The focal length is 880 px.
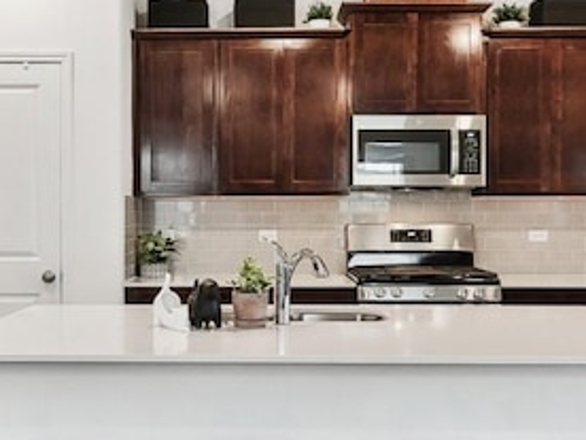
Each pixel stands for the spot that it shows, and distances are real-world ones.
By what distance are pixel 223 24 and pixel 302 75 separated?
2.14 ft

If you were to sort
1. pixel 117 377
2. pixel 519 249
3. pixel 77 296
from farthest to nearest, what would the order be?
pixel 519 249
pixel 77 296
pixel 117 377

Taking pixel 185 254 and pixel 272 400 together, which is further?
pixel 185 254

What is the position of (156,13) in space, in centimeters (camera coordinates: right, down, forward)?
(-79, -118, 509)

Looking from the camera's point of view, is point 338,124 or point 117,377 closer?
point 117,377

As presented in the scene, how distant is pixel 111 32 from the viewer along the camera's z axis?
4.62m

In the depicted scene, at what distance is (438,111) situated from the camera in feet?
16.7

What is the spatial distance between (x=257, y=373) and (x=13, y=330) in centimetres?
80

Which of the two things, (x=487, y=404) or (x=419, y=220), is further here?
(x=419, y=220)

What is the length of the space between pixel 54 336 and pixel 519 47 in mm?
3508

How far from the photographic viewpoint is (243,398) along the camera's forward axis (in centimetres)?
261

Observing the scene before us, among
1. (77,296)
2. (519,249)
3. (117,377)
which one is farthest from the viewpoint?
(519,249)

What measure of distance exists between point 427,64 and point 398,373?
2.85 m

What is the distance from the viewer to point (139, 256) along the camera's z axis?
17.1 feet

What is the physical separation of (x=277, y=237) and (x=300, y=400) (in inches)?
112

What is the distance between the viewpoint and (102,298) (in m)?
4.63

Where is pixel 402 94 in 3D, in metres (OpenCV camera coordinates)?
(0.63, -0.72, 5.08)

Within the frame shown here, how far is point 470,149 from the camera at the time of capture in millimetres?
5073

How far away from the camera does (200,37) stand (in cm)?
507

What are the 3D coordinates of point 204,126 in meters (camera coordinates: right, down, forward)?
(-0.51, -0.54, 5.09)

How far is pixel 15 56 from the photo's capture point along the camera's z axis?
461cm

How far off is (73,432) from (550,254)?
3681 mm

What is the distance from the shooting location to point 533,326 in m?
2.93
